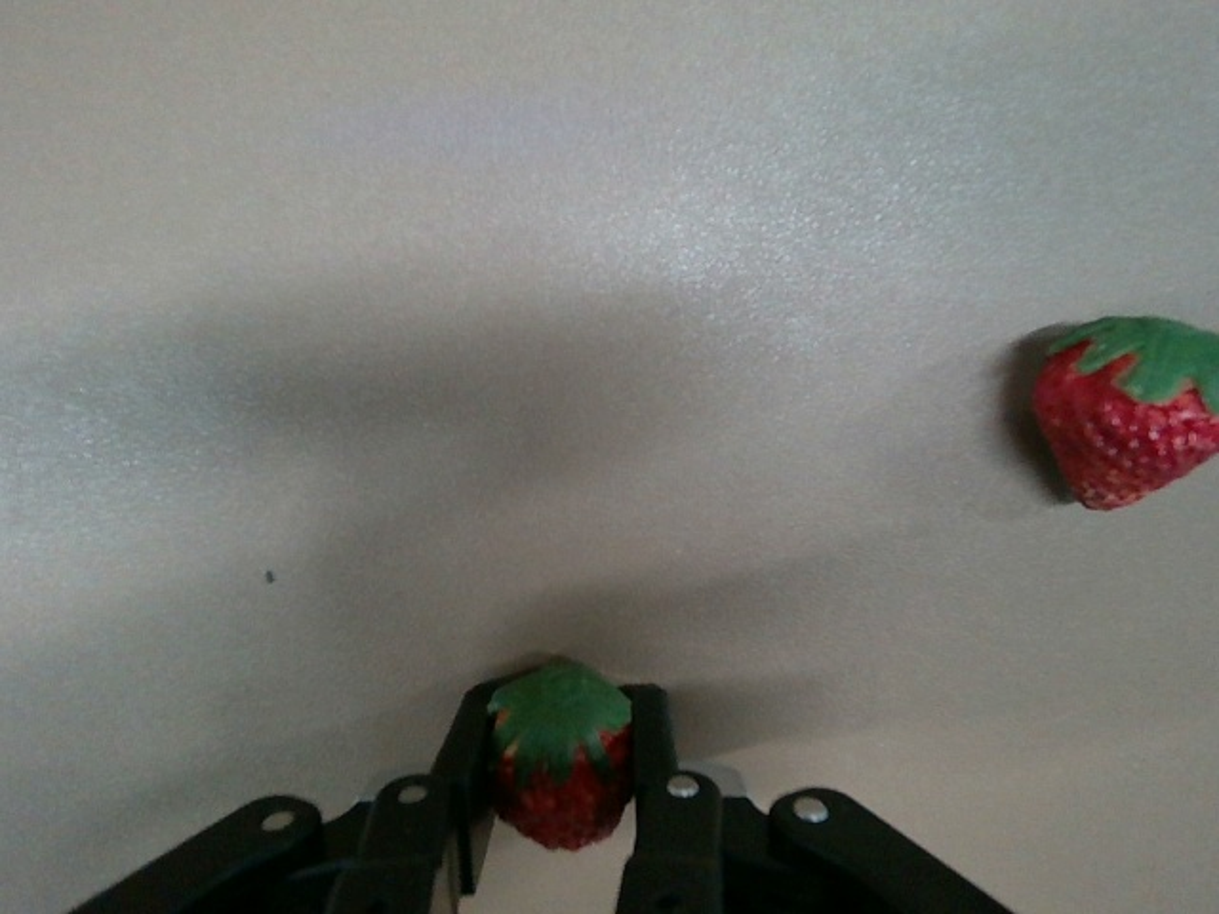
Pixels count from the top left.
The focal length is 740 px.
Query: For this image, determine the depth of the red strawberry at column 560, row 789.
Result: 128 mm
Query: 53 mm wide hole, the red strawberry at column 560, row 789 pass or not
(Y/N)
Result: Y
